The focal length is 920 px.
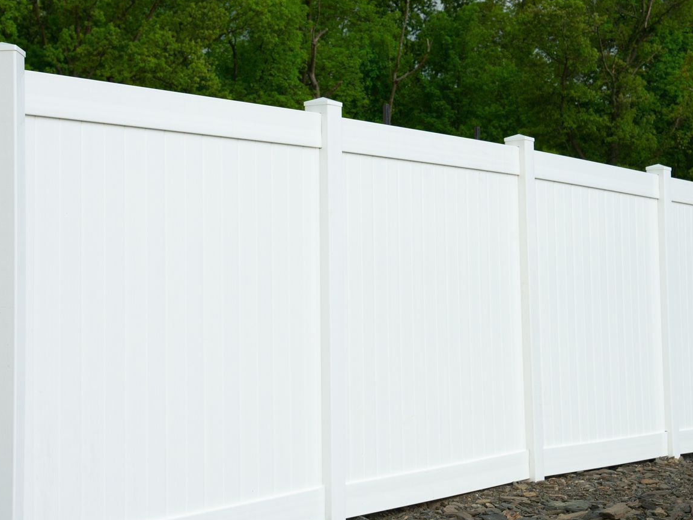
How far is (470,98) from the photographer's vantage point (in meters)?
30.7

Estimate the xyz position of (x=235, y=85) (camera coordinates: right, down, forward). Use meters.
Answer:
(-2.96, -4.66, 24.61)

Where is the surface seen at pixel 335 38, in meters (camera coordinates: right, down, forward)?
(-0.34, -6.92, 28.85)

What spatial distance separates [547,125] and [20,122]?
83.9ft

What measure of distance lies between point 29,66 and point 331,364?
20625 mm

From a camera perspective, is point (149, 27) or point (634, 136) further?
point (634, 136)

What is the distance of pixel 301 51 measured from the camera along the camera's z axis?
2567 centimetres

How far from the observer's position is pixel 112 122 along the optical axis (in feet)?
12.4

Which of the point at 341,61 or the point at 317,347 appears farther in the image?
the point at 341,61

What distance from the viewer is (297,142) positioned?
14.7ft

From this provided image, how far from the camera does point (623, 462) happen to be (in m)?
6.35

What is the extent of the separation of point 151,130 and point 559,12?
24401mm

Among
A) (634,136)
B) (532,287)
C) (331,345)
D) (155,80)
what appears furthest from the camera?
(634,136)

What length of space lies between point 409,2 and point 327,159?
87.8ft

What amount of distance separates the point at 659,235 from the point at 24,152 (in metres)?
4.84

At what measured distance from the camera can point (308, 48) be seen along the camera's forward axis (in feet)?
87.7

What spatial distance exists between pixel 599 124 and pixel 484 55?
5336 millimetres

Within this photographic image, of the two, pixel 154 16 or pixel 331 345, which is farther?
pixel 154 16

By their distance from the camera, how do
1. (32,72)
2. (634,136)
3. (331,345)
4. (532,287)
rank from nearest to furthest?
(32,72)
(331,345)
(532,287)
(634,136)

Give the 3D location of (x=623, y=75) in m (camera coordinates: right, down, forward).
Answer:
(8.05, -5.36, 26.87)

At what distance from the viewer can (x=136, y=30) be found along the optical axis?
22925mm

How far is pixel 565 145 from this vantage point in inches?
1108

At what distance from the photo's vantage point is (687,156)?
27.3 meters
